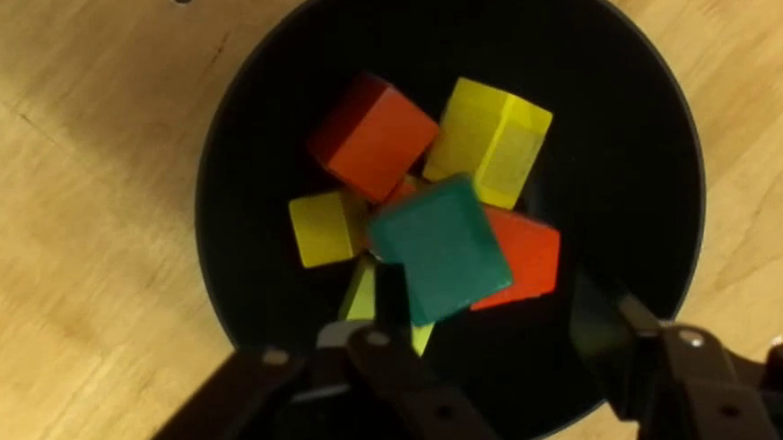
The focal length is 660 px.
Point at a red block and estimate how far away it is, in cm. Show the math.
Pixel: (532, 256)
Edges: (512, 302), (524, 216)
Apparent span = √((524 - 512)² + (302 - 216)²) = 87 px
Real span ≈ 3.4 cm
Distance = focal length · real span / apparent span = 660 · 3.4 / 87 = 25.8 cm
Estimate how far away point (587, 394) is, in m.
0.23
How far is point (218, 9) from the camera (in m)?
0.26
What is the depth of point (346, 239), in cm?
26.2
